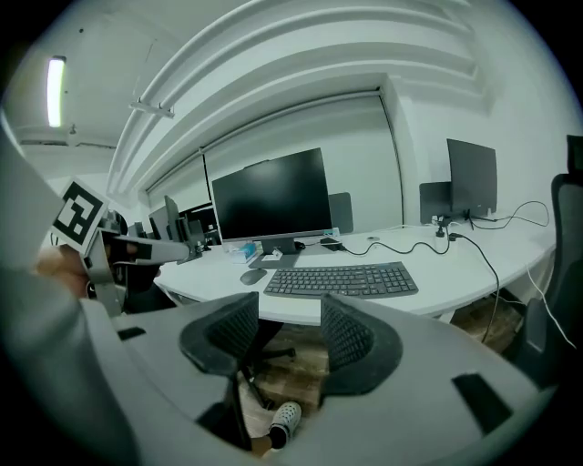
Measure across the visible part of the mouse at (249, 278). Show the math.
Physical size ≈ 8.6 cm
Opposite edges: (243, 283), (261, 269)
Size in the image = √((261 - 243)² + (283 - 269)²) = 23 px
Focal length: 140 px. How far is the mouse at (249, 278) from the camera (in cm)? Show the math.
Depth = focal length × physical size / size in the image = 140 × 8.6 / 23 = 52.3 cm
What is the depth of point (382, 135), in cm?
78.3
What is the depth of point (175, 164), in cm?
136.0
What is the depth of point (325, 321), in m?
0.096
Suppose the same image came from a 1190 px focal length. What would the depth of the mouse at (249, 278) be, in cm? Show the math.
Depth = focal length × physical size / size in the image = 1190 × 8.6 / 23 = 445.0 cm
